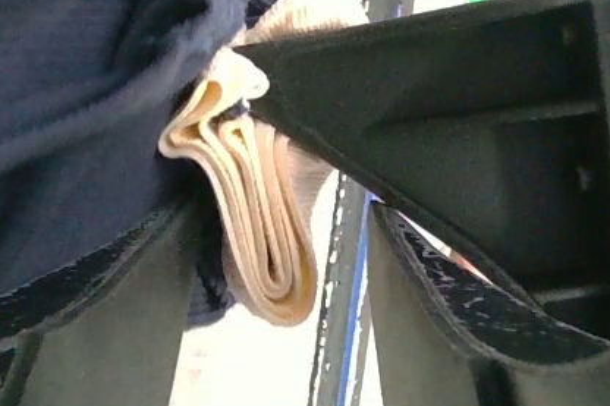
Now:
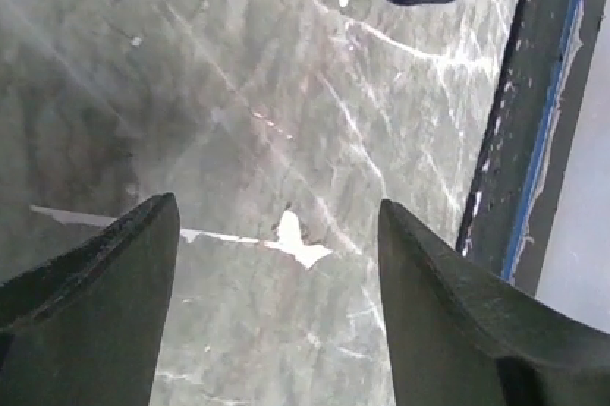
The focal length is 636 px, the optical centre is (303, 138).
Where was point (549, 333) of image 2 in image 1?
on the gripper
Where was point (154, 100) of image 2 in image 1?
out of view
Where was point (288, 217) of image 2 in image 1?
out of view
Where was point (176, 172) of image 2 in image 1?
out of view
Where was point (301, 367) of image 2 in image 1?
out of view
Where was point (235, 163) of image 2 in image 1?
out of view
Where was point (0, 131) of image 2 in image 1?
out of view
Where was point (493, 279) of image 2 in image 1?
on the gripper
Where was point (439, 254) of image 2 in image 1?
on the gripper
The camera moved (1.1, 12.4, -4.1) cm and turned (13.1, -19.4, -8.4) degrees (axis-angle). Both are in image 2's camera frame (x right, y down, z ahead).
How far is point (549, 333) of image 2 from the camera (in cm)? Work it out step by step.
In image 1: it moves with the camera, so can't triangulate
Estimated depth ~ 7.4 cm
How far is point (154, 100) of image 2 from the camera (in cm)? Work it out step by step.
In image 1: out of view, so can't triangulate
Estimated depth ~ 15.7 cm
